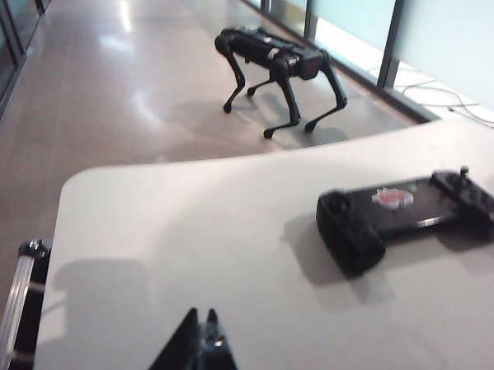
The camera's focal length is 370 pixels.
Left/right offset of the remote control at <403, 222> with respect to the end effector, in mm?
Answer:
200 mm to the right
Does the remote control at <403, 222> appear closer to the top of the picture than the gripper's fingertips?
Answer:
yes
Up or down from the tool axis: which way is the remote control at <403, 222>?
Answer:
down
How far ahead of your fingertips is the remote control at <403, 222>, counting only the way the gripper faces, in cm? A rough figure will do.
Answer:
29 cm
